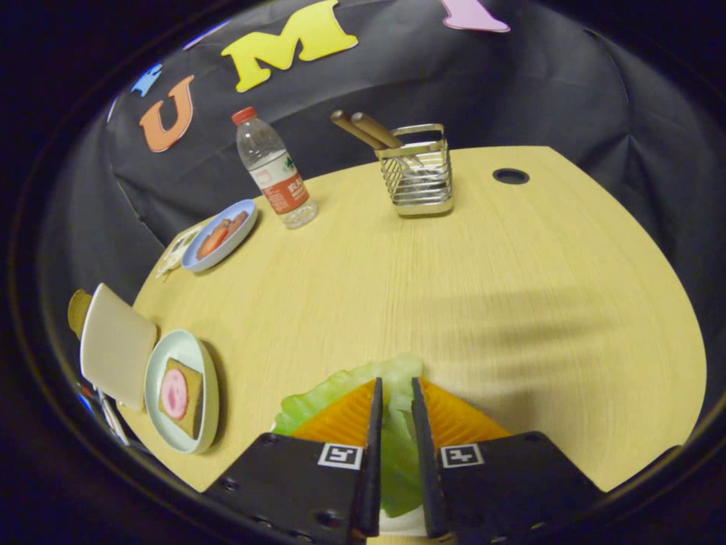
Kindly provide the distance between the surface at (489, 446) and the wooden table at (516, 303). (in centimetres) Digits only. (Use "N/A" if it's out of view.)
13.8
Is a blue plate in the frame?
yes
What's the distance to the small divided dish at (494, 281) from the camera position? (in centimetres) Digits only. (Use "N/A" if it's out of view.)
N/A
